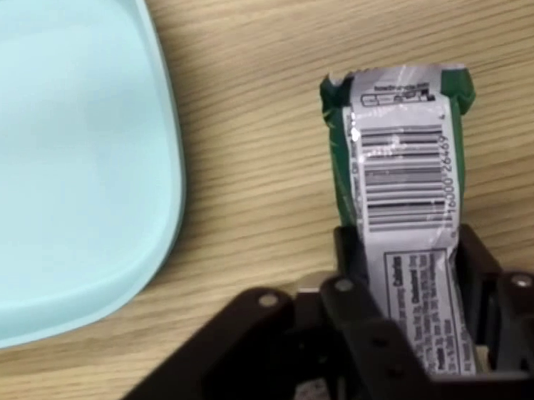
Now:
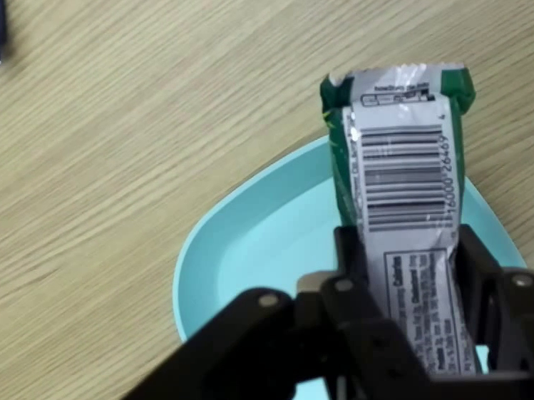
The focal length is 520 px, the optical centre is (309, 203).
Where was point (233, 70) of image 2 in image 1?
out of view
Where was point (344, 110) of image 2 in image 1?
moved
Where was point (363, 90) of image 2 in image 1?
moved
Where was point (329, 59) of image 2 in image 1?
out of view
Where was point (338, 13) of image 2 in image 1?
out of view
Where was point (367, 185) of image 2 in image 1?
moved
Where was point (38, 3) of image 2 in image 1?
out of view
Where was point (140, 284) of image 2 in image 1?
out of view
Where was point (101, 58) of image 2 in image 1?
out of view
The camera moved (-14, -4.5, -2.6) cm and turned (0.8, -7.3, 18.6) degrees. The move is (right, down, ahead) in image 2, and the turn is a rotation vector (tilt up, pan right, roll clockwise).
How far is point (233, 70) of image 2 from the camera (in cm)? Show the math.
Match in image 1: out of view, so can't triangulate
Estimated depth ≈ 32.2 cm
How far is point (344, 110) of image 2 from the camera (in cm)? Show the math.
Match in image 1: it moved, so can't triangulate
Estimated depth ≈ 16.1 cm
